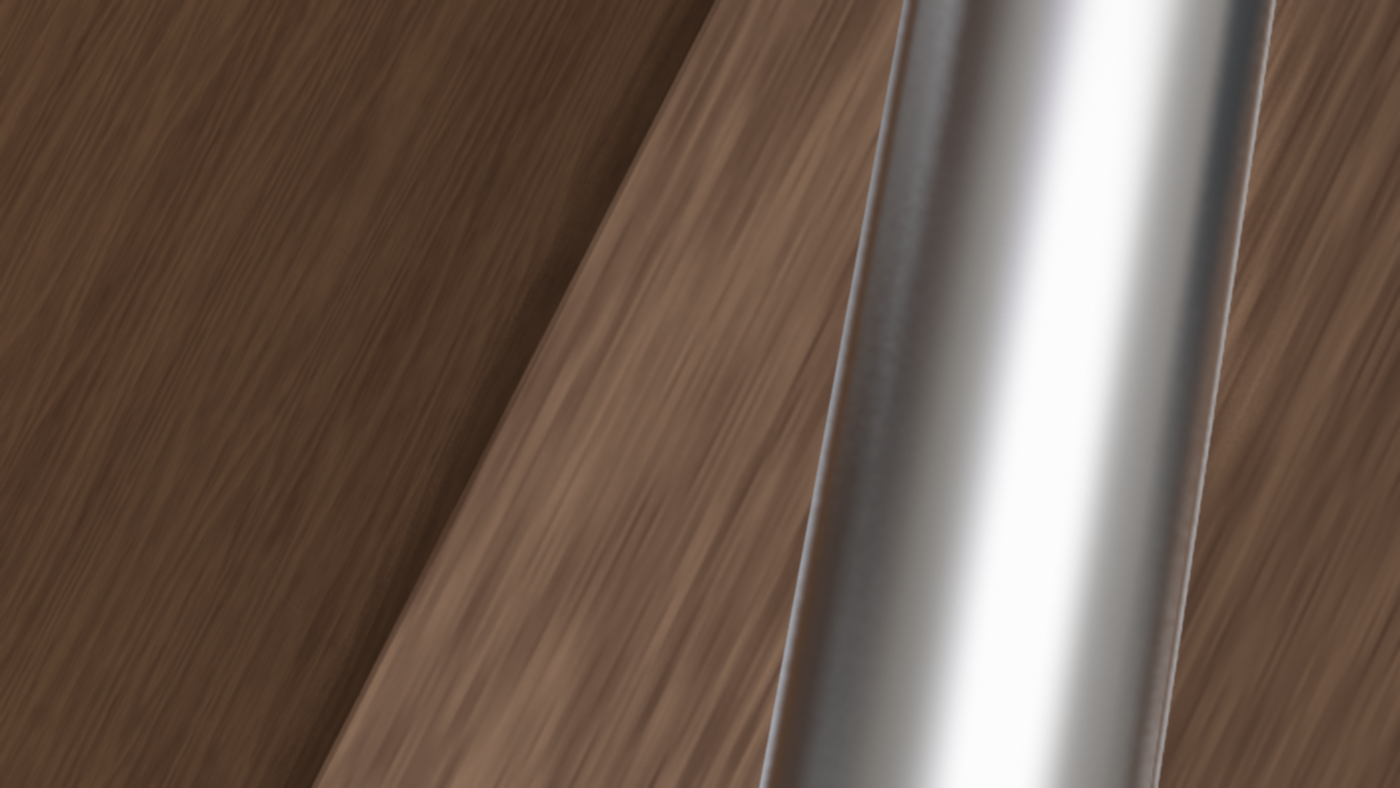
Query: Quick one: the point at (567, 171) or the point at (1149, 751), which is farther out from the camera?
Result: point at (567, 171)
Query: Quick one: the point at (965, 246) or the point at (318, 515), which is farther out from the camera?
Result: point at (318, 515)
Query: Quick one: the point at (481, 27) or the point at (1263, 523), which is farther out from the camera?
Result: point at (481, 27)
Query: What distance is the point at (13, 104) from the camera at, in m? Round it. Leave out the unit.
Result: 1.8
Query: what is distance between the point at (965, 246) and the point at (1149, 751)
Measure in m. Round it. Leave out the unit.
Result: 0.1
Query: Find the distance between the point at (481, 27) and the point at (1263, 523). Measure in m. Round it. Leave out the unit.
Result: 0.9
